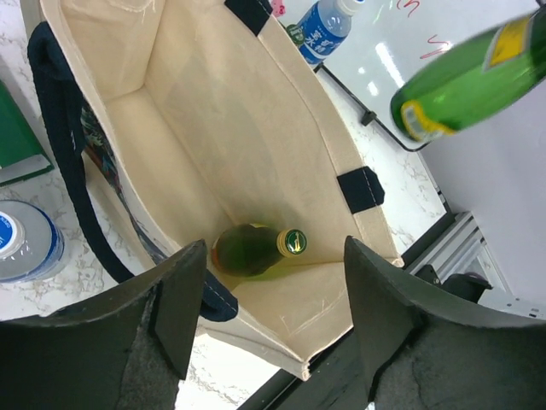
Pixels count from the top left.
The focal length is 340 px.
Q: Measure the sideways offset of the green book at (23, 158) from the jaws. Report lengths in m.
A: 0.252 m left, roughly.
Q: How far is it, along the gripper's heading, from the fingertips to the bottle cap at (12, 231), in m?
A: That'd be 0.040 m.
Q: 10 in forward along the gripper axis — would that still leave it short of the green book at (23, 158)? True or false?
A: false
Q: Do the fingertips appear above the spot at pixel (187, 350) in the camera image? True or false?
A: True.
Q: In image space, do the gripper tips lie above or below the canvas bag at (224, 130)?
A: In the camera image, the gripper tips are below the canvas bag at (224, 130).
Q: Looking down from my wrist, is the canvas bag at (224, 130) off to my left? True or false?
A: true
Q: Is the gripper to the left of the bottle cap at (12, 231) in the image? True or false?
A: false
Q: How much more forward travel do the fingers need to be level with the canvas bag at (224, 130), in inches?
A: Close to 9.7 in.
